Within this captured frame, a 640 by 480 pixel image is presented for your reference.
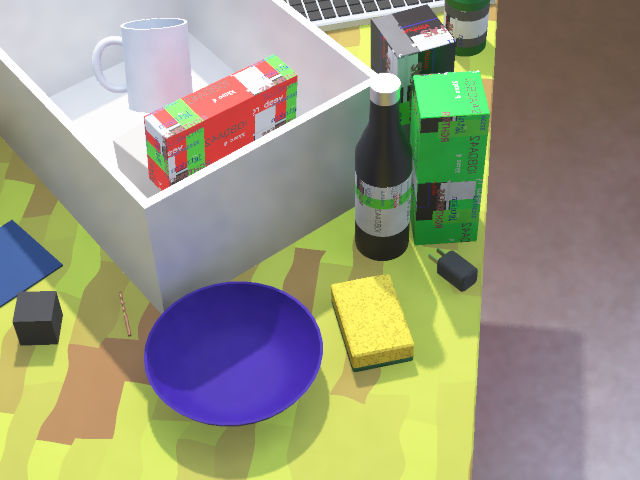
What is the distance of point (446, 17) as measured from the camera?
1.554 metres

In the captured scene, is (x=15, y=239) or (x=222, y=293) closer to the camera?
(x=222, y=293)

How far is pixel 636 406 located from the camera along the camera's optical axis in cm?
203.3

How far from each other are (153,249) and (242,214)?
0.110 m

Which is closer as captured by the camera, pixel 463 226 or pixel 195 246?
pixel 195 246

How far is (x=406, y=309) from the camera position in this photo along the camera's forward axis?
1.301 metres

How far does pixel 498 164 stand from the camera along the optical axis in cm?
242.5

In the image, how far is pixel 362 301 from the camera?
4.177 ft

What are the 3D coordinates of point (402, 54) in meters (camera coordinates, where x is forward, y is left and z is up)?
(1.267, -0.086, 0.193)

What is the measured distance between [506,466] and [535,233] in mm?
516

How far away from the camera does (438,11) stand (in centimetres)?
163.8

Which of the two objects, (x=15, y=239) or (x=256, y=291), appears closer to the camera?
(x=256, y=291)

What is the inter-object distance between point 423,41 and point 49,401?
1.753 feet

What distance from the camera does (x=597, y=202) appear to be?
7.707 feet

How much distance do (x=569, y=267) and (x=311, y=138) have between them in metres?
1.083

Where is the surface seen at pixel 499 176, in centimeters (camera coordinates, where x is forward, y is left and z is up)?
(240.3, -35.3, 12.5)

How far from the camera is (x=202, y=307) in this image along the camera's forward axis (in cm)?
127.4
